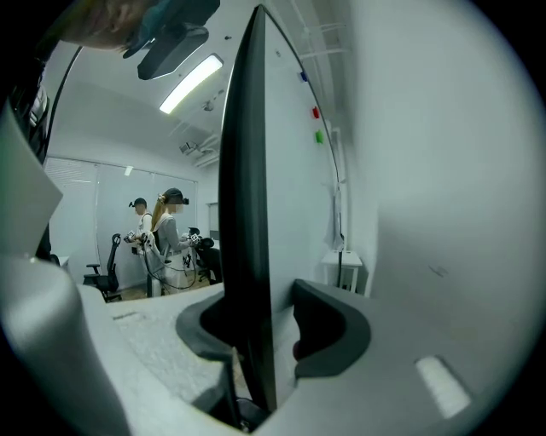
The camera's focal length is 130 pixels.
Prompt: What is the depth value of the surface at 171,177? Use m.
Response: 2.627 m

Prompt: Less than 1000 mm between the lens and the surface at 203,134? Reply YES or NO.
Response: NO

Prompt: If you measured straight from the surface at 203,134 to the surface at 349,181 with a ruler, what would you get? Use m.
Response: 3.496 m

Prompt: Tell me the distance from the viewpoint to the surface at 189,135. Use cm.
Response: 255.8 cm

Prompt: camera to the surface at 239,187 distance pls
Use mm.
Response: 65 mm

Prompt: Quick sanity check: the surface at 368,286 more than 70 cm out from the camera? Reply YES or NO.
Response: YES

